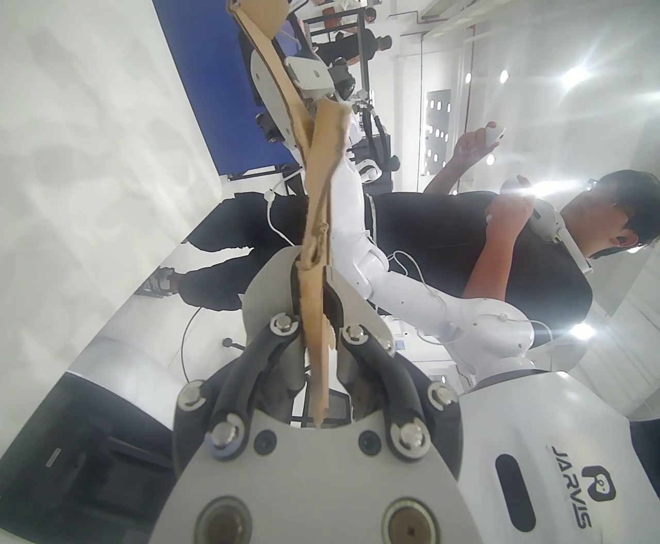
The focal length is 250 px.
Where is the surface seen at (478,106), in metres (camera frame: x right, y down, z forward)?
(3.478, -3.643, 5.185)

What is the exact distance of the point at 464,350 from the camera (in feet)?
1.44

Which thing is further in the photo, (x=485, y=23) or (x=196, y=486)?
(x=485, y=23)

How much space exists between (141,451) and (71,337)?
0.63m

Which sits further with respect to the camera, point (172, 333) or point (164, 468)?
point (172, 333)

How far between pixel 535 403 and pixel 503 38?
6.98 meters

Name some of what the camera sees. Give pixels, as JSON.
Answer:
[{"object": "cardboard", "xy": [320, 170]}]

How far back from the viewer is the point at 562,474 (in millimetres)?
213

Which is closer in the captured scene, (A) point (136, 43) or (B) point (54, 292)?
(B) point (54, 292)

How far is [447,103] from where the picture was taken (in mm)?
5634

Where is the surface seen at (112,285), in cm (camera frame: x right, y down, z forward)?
(-24.6, 1.6, 28.2)

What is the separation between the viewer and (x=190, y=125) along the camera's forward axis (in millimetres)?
450

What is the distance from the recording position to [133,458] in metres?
0.61

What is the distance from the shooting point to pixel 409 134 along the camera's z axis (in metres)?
6.00

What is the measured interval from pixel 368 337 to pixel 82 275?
0.32 metres

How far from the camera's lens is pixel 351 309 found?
10.3cm

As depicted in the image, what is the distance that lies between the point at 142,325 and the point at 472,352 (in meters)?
1.24

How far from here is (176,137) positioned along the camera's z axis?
410mm
